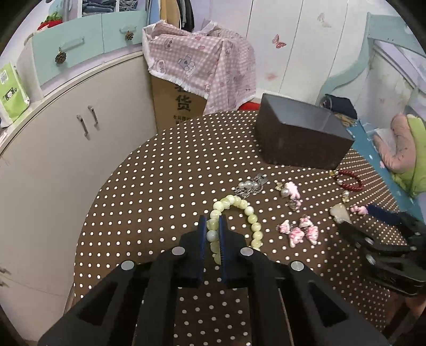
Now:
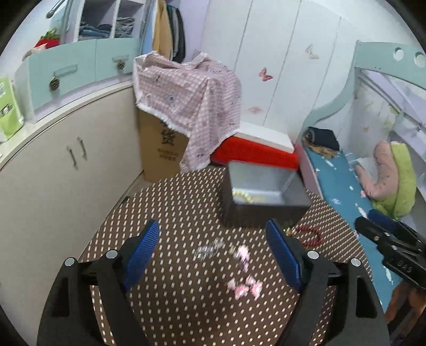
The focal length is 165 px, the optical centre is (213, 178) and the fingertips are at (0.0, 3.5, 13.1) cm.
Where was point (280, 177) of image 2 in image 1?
[316, 115]
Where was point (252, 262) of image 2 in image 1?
[302, 202]
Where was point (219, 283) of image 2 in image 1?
[269, 225]
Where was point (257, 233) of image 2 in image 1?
[302, 171]
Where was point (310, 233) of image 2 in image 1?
[351, 178]
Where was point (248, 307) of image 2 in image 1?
[306, 257]
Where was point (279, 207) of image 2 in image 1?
[327, 136]
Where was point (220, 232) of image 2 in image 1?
[261, 168]
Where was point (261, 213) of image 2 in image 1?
[308, 143]
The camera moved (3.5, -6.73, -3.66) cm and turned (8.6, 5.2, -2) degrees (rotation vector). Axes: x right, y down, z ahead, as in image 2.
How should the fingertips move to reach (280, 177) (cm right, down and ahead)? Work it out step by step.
Same point in image 1: (316, 115)
Lens distortion: too large to triangulate
Depth ≈ 31.7 cm
Right of the camera ≈ 13.7 cm
Down from the camera ≈ -0.3 cm
Offset = (right, down, depth) − fingertips = (13.7, -0.3, 31.7) − (0.0, 3.5, 13.1) = (13.7, -3.8, 18.6) cm
Would closing now pinch that exact spot? no
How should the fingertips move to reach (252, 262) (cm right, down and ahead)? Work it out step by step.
Same point in image 1: (302, 202)
Lens distortion: too large to triangulate
Depth ≈ 22.6 cm
Right of the camera ≈ 6.0 cm
Down from the camera ≈ 13.0 cm
Offset = (right, down, depth) − fingertips = (6.0, 13.0, 22.6) − (0.0, 3.5, 13.1) = (6.0, 9.5, 9.5) cm
Would closing now pinch that exact spot? no
